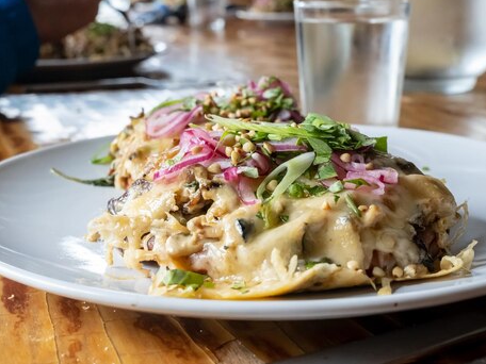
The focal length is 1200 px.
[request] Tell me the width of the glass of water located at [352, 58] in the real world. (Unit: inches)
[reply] The glass of water located at [352, 58]: about 3.0 inches.
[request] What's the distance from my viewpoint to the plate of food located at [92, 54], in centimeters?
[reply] It's 119.3 centimeters away.
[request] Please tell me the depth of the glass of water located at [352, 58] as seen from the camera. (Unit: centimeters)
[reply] It's 85.6 centimeters away.
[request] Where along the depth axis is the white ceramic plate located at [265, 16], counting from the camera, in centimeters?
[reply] Somewhere near 173.1 centimeters.
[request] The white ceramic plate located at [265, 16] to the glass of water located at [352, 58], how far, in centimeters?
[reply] I get 88.4 centimeters.
